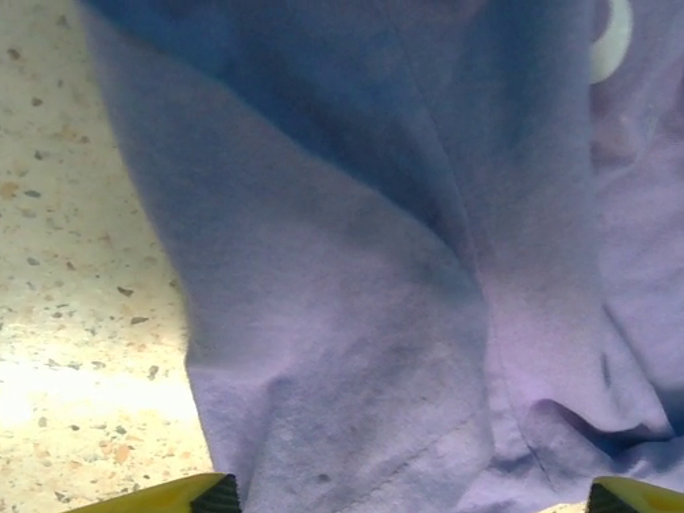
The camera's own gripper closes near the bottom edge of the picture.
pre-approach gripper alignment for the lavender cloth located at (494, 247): 0.9 in to the right; 1.1 in up
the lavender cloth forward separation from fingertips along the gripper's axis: 2.3 in
